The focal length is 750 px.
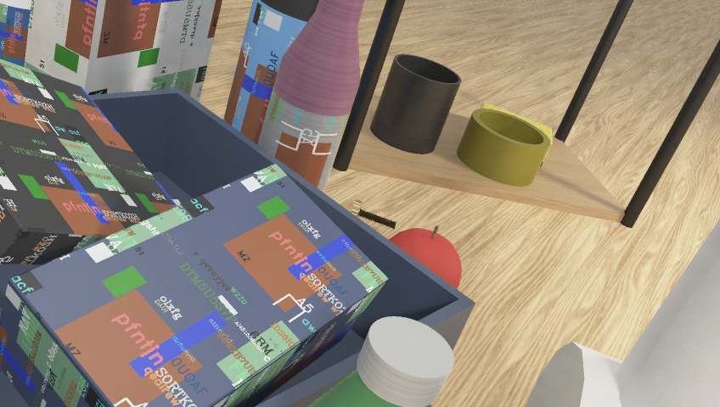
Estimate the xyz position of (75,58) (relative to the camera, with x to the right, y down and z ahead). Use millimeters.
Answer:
(-208, -106, 547)

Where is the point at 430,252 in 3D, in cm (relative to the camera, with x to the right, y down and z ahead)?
(5.1, 3.5, 53.6)

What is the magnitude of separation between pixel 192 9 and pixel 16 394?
0.355 meters

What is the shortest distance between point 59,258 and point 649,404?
0.802 ft

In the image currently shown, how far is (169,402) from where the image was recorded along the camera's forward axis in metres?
0.306

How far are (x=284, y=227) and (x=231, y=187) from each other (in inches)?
1.41

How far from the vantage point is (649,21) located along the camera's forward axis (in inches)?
95.59

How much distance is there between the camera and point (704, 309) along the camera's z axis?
20.8cm

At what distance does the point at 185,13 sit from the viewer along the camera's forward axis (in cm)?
61.7

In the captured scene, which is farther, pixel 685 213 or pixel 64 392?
pixel 685 213

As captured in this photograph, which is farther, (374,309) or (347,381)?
(374,309)

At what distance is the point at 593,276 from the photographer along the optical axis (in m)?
0.709

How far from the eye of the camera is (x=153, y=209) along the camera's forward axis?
42.1 cm

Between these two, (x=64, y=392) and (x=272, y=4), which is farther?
(x=272, y=4)

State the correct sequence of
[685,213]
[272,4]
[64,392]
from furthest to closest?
[685,213], [272,4], [64,392]

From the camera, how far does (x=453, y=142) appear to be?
87.0cm

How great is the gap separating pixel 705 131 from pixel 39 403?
130.2cm

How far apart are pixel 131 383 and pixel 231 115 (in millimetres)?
368

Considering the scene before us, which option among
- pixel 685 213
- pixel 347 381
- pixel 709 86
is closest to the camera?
pixel 347 381

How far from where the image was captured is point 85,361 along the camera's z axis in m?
0.302

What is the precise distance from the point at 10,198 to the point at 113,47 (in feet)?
0.882

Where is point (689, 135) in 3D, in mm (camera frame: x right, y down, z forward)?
(569, -118, 1295)

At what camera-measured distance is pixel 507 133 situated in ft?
2.853
